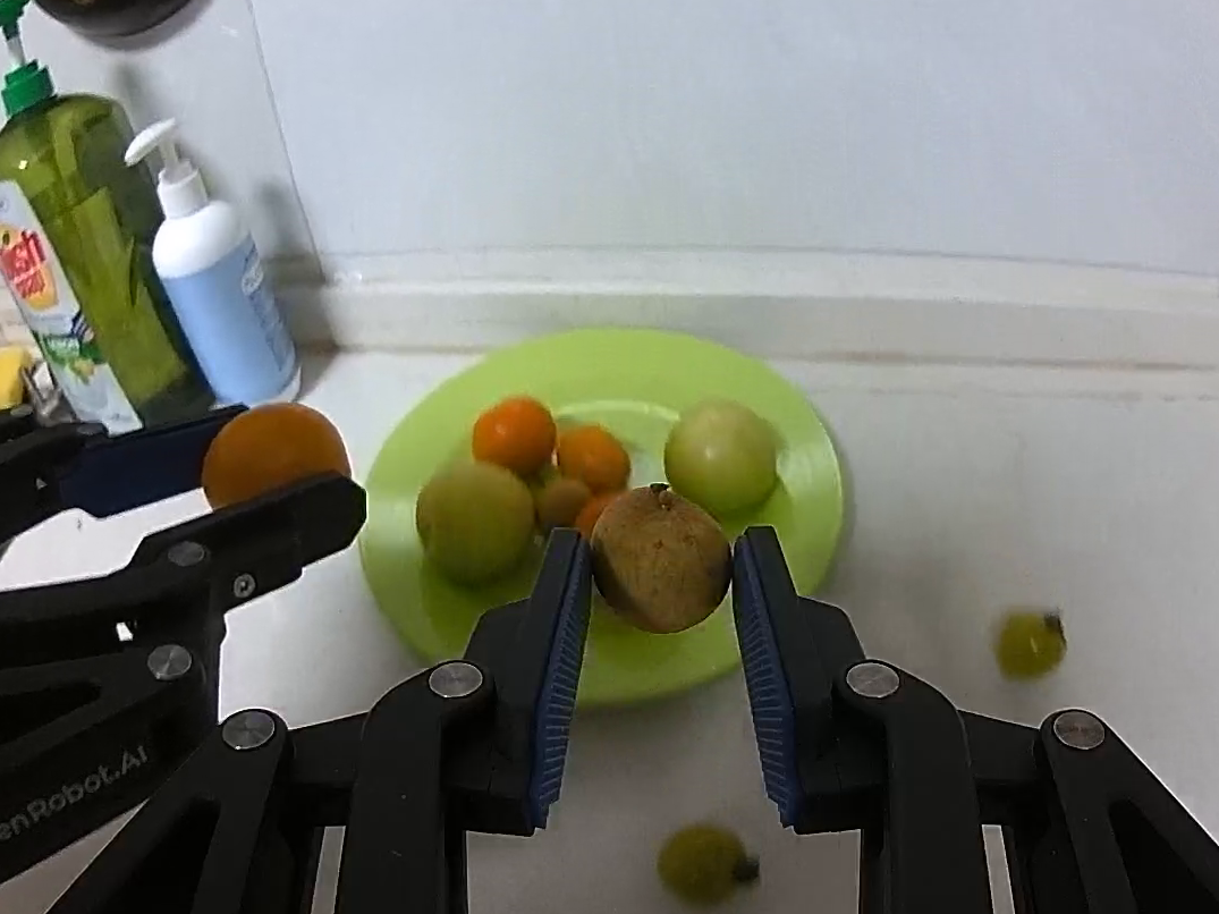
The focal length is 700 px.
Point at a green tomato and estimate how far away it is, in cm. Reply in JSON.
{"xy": [717, 451], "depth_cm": 28.5}
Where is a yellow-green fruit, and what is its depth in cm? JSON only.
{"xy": [704, 861], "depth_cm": 17.1}
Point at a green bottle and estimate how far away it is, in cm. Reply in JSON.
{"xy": [68, 211], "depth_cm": 26.4}
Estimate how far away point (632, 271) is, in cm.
38.6
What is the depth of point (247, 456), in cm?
13.7
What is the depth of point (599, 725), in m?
0.23
